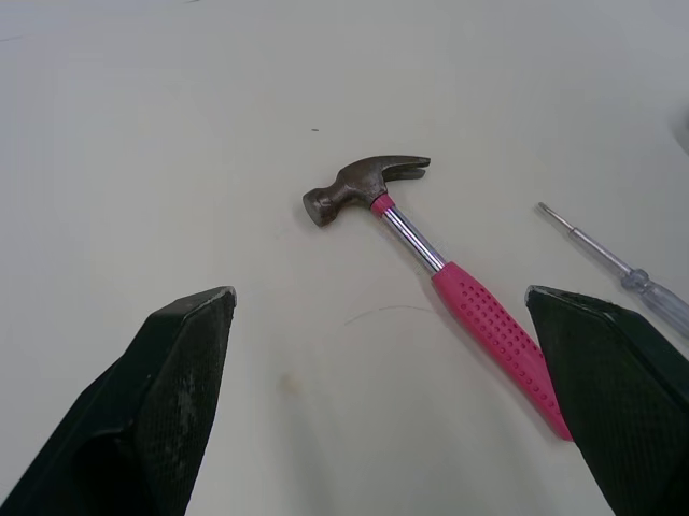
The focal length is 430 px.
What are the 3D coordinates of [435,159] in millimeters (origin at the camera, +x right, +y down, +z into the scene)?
(55, -63, 263)

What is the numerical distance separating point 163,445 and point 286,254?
0.174m

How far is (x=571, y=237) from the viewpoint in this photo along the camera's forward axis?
24.6cm

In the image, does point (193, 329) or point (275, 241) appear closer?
point (193, 329)

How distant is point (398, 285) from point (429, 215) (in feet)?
0.158

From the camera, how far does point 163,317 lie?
73mm

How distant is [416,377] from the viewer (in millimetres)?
212

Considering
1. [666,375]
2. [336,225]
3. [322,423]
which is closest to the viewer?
[666,375]

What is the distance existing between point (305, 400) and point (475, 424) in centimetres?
8.4

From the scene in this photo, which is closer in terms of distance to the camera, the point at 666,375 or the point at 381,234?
the point at 666,375

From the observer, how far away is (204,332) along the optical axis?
0.263 feet

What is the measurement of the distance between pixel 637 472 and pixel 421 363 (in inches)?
5.96

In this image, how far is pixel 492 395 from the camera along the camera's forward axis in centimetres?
21.0

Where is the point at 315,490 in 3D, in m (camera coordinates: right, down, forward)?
(-0.014, 0.104, 0.189)

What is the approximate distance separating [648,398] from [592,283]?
194 millimetres

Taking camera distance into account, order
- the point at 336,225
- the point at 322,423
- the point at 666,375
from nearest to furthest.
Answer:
the point at 666,375, the point at 322,423, the point at 336,225

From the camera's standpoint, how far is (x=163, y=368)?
0.063 m

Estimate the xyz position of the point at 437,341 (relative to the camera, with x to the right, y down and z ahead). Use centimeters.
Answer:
(4.7, 4.2, 22.0)

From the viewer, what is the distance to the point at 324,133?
0.267 meters

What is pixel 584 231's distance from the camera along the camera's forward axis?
248 mm

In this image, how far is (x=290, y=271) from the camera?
0.230 m

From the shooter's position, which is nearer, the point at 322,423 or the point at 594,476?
the point at 594,476

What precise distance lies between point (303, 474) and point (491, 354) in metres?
0.108
